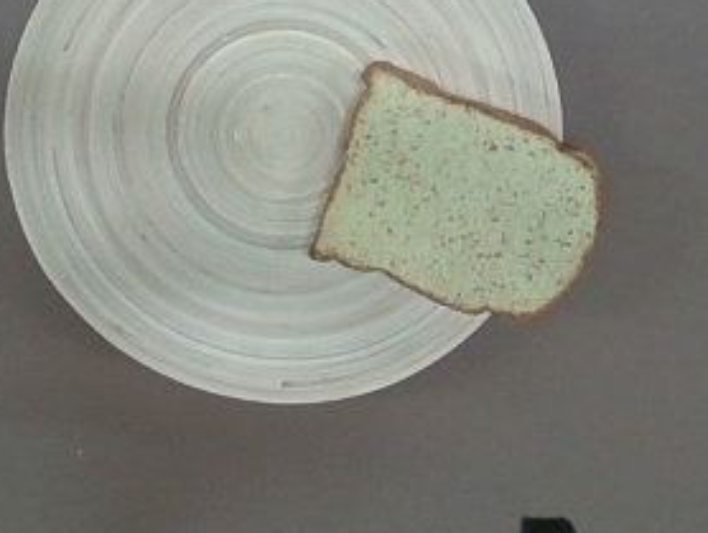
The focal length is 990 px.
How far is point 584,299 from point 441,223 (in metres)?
0.12

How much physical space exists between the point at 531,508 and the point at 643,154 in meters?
0.24

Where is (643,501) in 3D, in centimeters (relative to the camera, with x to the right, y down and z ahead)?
(18.6, 14.9, 66.7)

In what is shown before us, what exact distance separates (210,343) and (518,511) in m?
0.24

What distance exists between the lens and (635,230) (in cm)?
59.8

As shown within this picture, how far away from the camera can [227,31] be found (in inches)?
20.86

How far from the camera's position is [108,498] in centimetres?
64.5

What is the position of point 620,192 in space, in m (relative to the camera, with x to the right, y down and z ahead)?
(0.156, -0.045, 0.589)

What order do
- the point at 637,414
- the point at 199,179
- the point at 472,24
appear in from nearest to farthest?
the point at 472,24
the point at 199,179
the point at 637,414

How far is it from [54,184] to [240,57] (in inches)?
4.93

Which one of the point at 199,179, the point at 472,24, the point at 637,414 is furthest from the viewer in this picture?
the point at 637,414

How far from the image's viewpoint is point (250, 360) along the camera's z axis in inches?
22.99

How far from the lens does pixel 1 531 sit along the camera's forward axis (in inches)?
25.55

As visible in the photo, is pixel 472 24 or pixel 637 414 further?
pixel 637 414

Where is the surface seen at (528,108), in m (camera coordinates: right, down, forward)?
(0.093, -0.085, 0.528)

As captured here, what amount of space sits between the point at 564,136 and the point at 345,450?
0.24m

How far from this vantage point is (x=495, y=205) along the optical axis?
0.53 m

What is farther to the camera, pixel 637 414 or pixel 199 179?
pixel 637 414

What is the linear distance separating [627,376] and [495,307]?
134 mm

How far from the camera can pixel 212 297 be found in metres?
0.58

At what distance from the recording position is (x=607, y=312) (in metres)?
0.62

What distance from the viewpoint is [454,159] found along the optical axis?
52.9 cm
